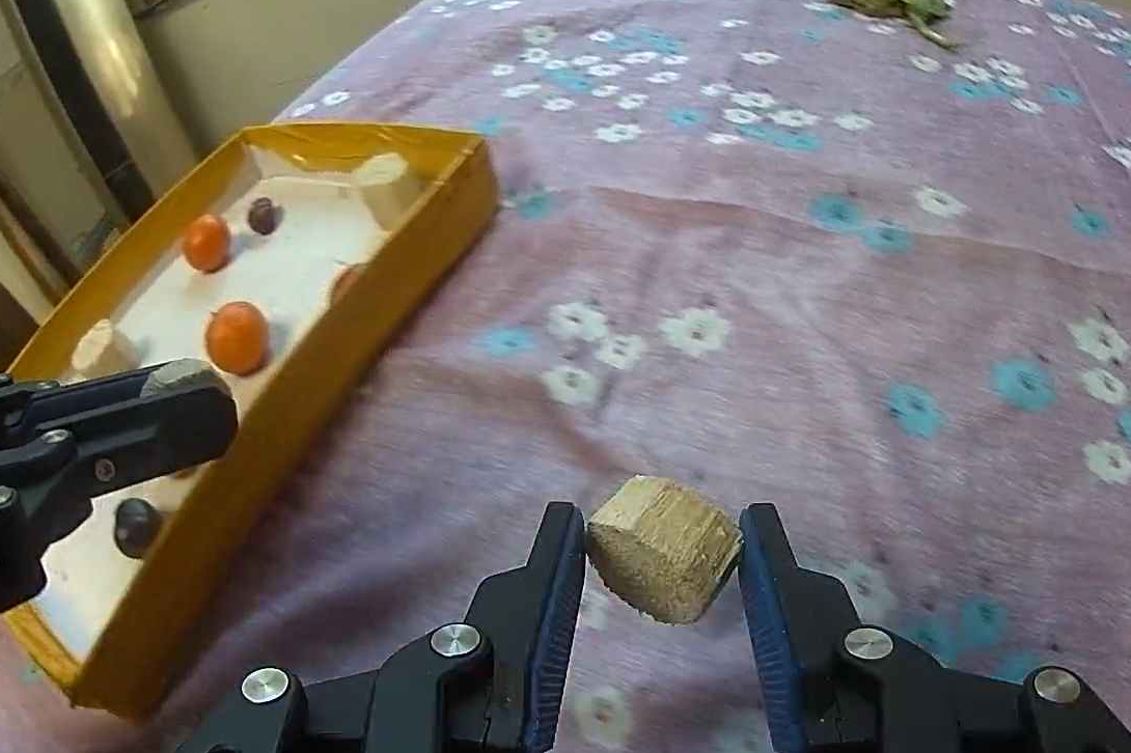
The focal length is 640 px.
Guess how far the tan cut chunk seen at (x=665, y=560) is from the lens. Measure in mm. about 106 mm
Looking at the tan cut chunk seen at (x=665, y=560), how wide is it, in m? about 0.027 m
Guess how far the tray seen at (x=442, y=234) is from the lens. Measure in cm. about 27.8 cm
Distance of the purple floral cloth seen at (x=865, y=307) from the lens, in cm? about 23.9 cm
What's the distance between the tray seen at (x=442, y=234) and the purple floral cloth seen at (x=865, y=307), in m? about 0.187 m
